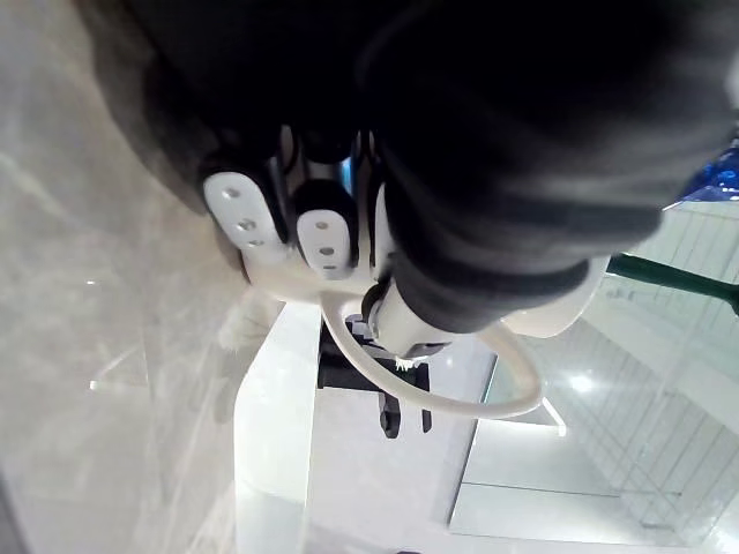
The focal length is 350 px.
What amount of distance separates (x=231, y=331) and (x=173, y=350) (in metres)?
0.036

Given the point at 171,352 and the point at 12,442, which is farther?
the point at 171,352

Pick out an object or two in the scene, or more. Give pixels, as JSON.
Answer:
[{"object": "cup", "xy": [553, 317]}]

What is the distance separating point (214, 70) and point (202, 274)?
0.153ft

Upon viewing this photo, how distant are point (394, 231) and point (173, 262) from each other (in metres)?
0.047

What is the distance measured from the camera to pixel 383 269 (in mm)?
89

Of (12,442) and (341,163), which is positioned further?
(341,163)

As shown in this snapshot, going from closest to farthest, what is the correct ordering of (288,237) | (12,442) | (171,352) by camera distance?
(12,442)
(171,352)
(288,237)

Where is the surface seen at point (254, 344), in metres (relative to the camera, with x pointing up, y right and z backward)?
(-0.023, -0.052, -0.142)

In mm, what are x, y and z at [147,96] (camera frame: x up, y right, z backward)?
(36, -44, -65)

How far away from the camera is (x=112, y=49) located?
0.174 ft

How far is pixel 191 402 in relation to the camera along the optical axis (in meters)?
0.088

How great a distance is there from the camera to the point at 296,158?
0.289 feet

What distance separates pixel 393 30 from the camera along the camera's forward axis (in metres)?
0.049

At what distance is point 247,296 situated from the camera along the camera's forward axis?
0.130m

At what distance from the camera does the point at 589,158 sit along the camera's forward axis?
48 mm

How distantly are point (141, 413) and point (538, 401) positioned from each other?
12.7cm

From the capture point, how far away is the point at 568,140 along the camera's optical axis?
4.7cm
